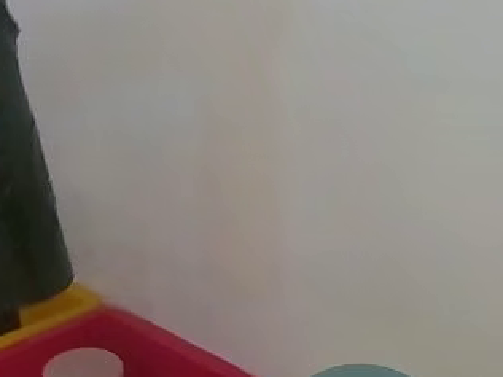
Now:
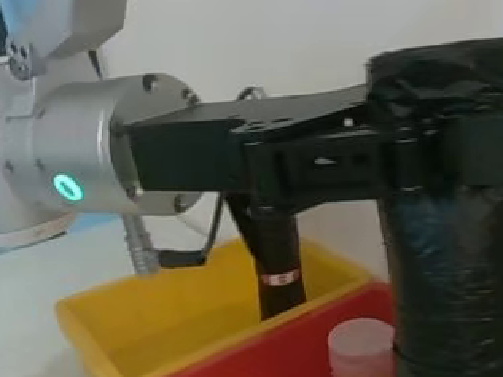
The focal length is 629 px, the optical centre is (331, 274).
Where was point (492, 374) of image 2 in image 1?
moved
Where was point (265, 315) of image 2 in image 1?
out of view
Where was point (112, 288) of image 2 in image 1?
out of view
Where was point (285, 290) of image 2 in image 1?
out of view
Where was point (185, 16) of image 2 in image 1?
out of view
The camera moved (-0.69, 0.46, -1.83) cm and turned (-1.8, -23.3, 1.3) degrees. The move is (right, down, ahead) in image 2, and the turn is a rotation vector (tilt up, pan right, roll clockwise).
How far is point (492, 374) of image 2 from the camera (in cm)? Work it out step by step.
Match in image 1: it moved, so can't triangulate
Depth ≈ 18.0 cm
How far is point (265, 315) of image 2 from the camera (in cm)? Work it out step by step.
Match in image 1: out of view, so can't triangulate
Depth ≈ 58.7 cm
